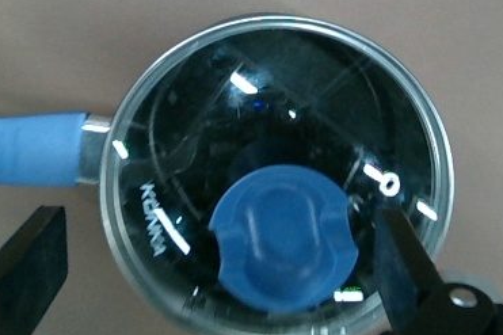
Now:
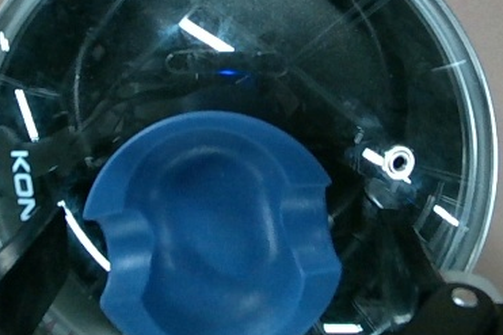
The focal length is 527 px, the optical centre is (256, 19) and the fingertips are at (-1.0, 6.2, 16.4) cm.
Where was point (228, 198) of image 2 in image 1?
[289, 213]
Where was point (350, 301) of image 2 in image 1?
[356, 274]
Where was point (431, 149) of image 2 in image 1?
[412, 168]
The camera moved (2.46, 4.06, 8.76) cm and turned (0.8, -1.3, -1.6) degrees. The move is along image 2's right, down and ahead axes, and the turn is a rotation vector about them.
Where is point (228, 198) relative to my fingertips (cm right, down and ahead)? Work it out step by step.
Same point in image 1: (289, 213)
Lens distortion: small
With the camera's turn undone = (289, 213) rotated by (-0.8, 1.3, 1.6) degrees = (296, 223)
Parallax in x = 296 - 228 = 68 px
Pixels from centre = 296 - 256 = 40 px
Depth = (focal length * move right - pixels from centre * move ahead) / parallax = (527 * 2.46 - 40 * 8.76) / 68 = (1296.42 - 350.4) / 68 = 946.02 / 68 = 13.9 cm
Right of the camera = (x - centre x) * depth / focal length = (228 - 256) * 13.9 / 527 = -0.7 cm
Down from the camera = (y - centre y) * depth / focal length = (198 - 19) * 13.9 / 527 = 4.7 cm
From the fingertips = (right, down, depth) - fingertips = (-0.7, 4.7, 13.9) - (-1.0, 6.2, 16.4) = (0.3, -1.5, -2.5) cm
Between the fingers? maybe
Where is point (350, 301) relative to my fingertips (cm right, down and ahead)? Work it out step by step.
Same point in image 1: (356, 274)
Lens distortion: small, but the shift is too small to rely on once the turn is undone
Estimated depth ~ 17.1 cm
Right of the camera = (x - centre x) * depth / focal length = (350 - 256) * 17.1 / 527 = 3.1 cm
Down from the camera = (y - centre y) * depth / focal length = (301 - 19) * 17.1 / 527 = 9.2 cm
From the fingertips = (right, down, depth) - fingertips = (3.1, 9.2, 17.1) - (-1.0, 6.2, 16.4) = (4.1, 3.0, 0.7) cm
Between the fingers? no
